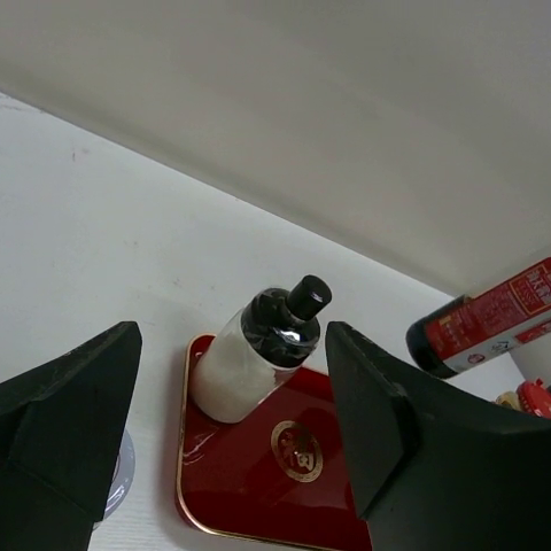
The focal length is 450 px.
### Does the tall bottle at (537, 307) lie closer than 140 millimetres to the tips of the claw? (Y/N)
N

### What advance is still needed to bring the fingertips level with the red tray at (265, 476) in mm?
25

### My fingers vs the red tray at (265, 476): how far apart, left to right in mm?
right by 21

